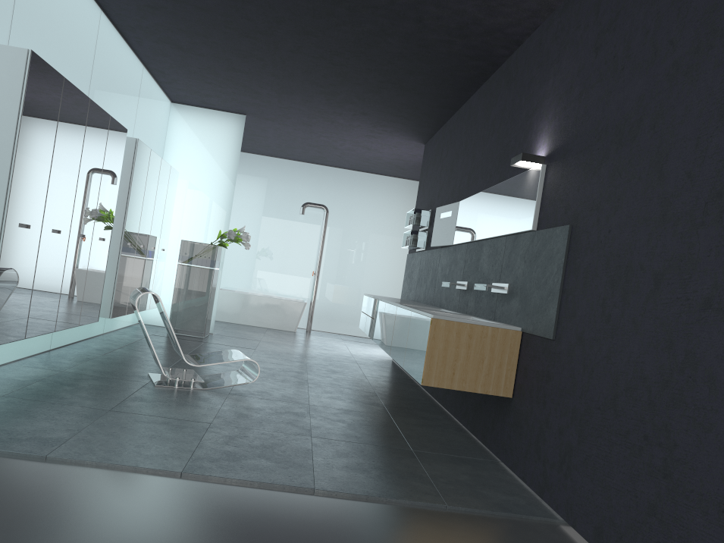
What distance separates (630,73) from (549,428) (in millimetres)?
2322

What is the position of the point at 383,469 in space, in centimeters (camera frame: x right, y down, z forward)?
(15, 136, 460)

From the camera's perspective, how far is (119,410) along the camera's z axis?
5117mm

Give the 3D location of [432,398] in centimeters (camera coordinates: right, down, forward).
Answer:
(85, 153, 806)

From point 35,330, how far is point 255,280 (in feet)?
31.2

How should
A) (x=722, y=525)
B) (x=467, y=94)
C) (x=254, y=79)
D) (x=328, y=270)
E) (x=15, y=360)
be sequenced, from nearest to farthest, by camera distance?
(x=722, y=525) → (x=15, y=360) → (x=467, y=94) → (x=254, y=79) → (x=328, y=270)

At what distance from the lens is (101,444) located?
4196 millimetres

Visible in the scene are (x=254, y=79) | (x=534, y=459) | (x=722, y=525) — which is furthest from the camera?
(x=254, y=79)

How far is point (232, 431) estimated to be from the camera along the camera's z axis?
16.5ft

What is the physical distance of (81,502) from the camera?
10.7 feet

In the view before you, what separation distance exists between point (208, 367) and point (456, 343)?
367cm

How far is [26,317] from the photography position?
18.2 feet

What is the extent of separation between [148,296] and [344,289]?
20.2ft

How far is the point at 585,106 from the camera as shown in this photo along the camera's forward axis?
15.6 feet

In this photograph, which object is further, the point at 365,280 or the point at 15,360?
the point at 365,280

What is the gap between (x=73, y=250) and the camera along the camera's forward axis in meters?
6.44

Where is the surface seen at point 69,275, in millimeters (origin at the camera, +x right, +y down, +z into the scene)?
(-2809, 40, 6433)

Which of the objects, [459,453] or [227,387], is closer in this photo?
[459,453]

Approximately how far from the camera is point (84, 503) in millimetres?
3254

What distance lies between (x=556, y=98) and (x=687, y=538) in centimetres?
356

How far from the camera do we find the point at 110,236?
7.60 metres

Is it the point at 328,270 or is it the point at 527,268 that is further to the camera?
the point at 328,270

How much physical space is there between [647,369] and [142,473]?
2807 mm
